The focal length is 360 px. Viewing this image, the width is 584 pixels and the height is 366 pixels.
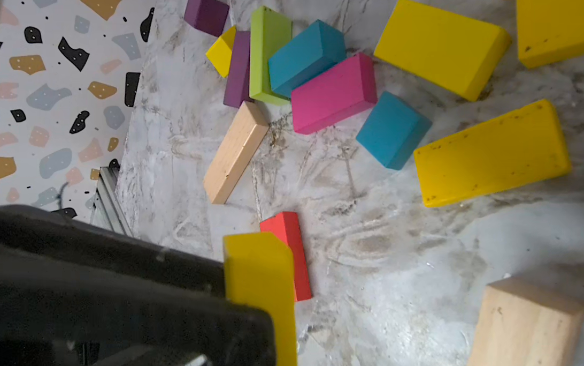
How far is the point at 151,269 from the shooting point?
101 millimetres

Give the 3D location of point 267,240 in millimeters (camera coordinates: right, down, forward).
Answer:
(-6, 12, 82)

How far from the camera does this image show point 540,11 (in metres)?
0.15

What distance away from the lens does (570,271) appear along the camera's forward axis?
0.480 ft

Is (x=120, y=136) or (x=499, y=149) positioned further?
(x=120, y=136)

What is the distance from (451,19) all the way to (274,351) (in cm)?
16.6

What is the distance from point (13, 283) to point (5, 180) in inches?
25.96

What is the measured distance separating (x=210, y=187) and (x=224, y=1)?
0.566 feet

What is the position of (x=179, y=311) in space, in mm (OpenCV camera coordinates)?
(-22, 24, 69)

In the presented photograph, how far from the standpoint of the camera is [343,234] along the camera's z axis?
0.761ft

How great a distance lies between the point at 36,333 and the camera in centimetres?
5.9

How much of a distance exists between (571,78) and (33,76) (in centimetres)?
63.1

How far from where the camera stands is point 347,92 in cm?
22.1

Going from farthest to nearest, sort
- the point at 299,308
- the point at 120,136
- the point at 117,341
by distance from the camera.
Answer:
the point at 120,136
the point at 299,308
the point at 117,341

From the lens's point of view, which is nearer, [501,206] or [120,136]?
[501,206]

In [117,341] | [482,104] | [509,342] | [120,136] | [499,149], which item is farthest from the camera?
[120,136]

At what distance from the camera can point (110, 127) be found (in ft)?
2.04

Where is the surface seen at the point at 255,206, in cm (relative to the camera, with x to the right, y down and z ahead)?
(-3.1, 1.9, 30.4)

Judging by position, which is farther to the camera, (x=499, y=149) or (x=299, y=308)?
(x=299, y=308)

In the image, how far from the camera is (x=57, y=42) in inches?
20.79

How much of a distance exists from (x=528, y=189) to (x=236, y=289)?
142 millimetres

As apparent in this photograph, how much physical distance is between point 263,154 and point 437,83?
0.15 m

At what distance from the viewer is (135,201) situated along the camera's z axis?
20.26 inches
